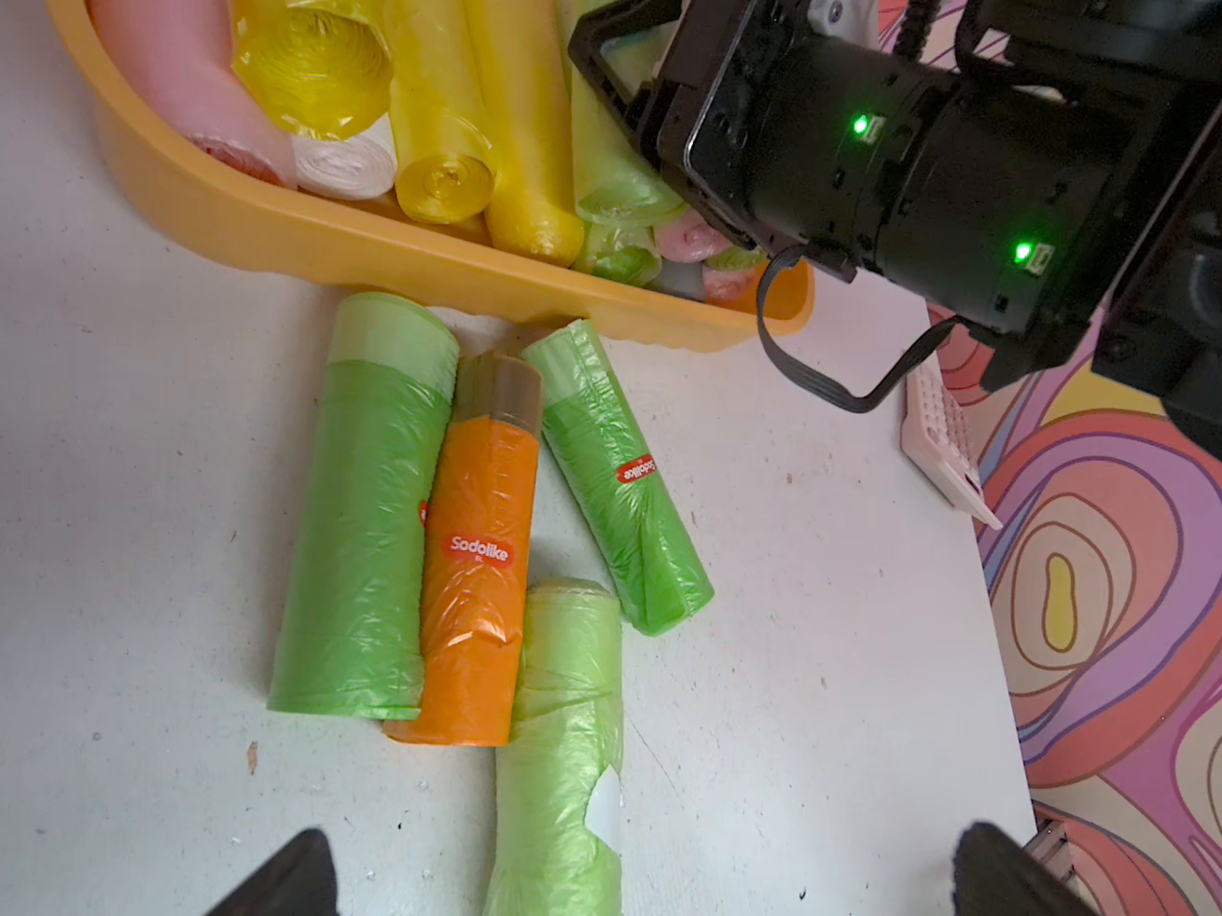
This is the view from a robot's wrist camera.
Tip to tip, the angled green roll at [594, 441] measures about 0.139 m.
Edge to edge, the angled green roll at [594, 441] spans 0.042 m.
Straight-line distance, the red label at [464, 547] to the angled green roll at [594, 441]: 0.087 m.
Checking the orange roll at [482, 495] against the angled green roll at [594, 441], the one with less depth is the orange roll.
